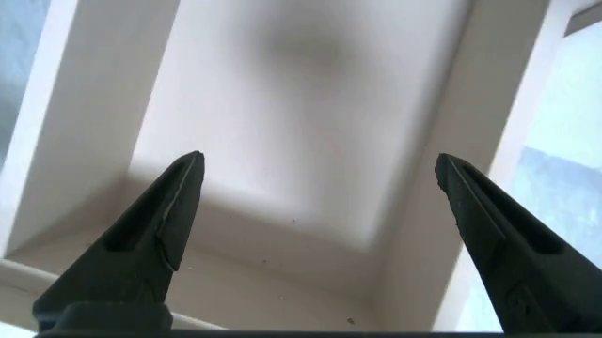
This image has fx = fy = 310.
Tell me how far into the scene pixel (64,168) sits, measured from the camera. Measure in cm. Just the number.
Answer:
25.5
Quick one: depth of pixel (150,23) in cm? Just the number.
Answer:
29.5
Pixel (64,168) to pixel (81,145), how far in cm? Just the number.
Answer:
2.4
Which one is closer to the lens, pixel (122,47) or pixel (19,184), in this image?
Answer:
pixel (19,184)
Need depth of pixel (81,145) from the camera. Measure in cm. Just the number.
Answer:
26.4
From where this photo was taken, how far away is pixel (87,202) in cm? Just the number.
Answer:
29.9
